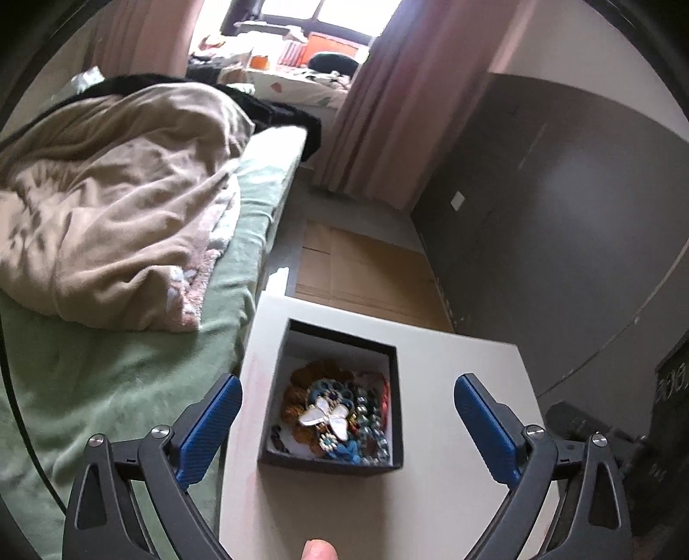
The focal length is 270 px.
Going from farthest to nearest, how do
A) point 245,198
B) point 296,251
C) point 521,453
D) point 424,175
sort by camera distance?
point 424,175, point 296,251, point 245,198, point 521,453

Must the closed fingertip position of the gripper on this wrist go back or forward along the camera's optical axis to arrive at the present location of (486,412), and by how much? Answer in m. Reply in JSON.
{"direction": "back", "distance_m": 0.052}

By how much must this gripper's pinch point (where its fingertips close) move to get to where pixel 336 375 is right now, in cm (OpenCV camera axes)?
(-1.0, 3.7, 11.1)

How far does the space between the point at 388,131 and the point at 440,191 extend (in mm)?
456

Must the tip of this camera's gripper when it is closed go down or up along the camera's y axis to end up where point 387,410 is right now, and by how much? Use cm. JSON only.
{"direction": "down", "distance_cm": 6.0}

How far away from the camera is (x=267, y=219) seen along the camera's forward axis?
435 mm

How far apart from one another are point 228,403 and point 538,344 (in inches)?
33.57

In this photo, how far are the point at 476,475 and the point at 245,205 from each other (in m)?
0.526

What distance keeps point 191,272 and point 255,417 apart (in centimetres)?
17.5

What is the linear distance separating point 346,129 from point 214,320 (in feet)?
4.339

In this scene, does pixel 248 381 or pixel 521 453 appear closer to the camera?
pixel 521 453

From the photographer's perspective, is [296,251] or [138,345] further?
[296,251]

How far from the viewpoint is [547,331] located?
2.059 feet

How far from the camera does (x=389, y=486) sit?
0.651 feet

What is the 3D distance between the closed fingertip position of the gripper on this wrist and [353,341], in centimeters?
10.4

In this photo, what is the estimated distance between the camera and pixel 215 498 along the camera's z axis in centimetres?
14.6

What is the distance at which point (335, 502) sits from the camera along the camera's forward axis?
17.5 cm

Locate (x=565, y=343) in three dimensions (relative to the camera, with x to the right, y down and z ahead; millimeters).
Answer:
(621, 126, 555)

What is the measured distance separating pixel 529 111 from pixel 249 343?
1.316m

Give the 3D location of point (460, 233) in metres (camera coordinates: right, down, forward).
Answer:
(0.539, -0.315, 1.154)

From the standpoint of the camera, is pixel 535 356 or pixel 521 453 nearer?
pixel 521 453

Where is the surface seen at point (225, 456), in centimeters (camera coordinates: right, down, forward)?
(-9.8, 12.8, 17.2)

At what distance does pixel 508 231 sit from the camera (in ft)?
2.809

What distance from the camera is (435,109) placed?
1.109 m

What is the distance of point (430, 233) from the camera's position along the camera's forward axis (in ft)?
4.618

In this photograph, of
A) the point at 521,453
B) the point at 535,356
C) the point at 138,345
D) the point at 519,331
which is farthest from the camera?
the point at 519,331

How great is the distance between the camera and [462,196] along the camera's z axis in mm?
1168
